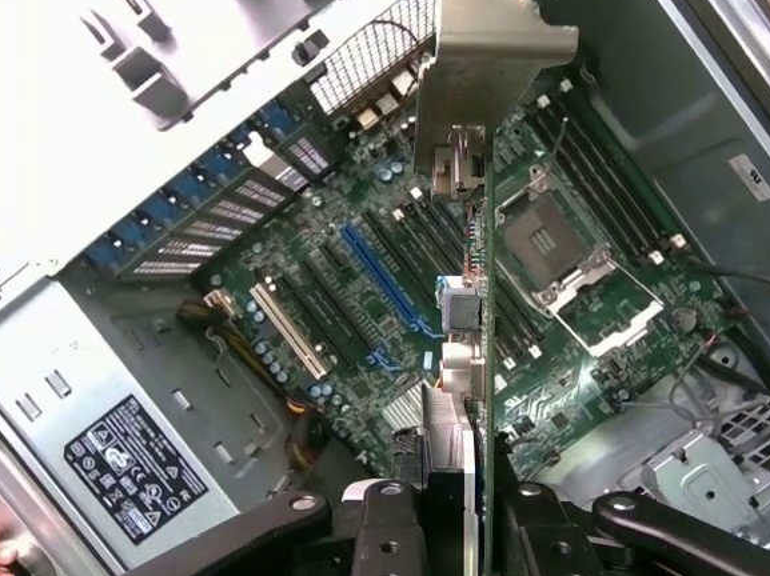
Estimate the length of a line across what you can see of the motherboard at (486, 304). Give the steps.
Real span ≈ 29.0 cm
Opposite edges: (357, 136), (585, 432)
Span in the image = √((585 - 357)² + (432 - 136)²) = 374 px
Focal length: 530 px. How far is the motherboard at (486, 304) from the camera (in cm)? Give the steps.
Distance = focal length × real span / span in the image = 530 × 29.0 / 374 = 41.1 cm
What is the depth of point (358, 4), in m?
0.25
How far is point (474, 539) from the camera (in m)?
0.11
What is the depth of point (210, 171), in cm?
29.1
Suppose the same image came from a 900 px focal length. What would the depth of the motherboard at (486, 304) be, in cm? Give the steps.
Distance = focal length × real span / span in the image = 900 × 29.0 / 374 = 69.8 cm
